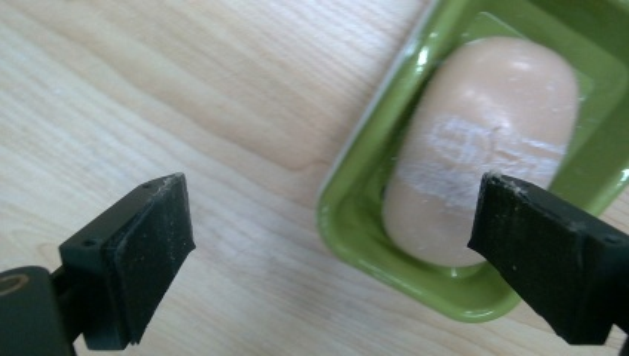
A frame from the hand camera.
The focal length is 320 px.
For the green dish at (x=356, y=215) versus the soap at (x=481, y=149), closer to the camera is the soap.
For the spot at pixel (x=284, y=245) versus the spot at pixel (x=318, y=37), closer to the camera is the spot at pixel (x=318, y=37).
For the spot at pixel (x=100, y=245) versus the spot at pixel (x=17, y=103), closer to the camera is the spot at pixel (x=100, y=245).
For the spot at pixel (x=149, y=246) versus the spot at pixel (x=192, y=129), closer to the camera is the spot at pixel (x=149, y=246).
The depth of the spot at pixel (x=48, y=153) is 166 millimetres.
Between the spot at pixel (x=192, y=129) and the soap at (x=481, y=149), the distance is 128 millimetres.
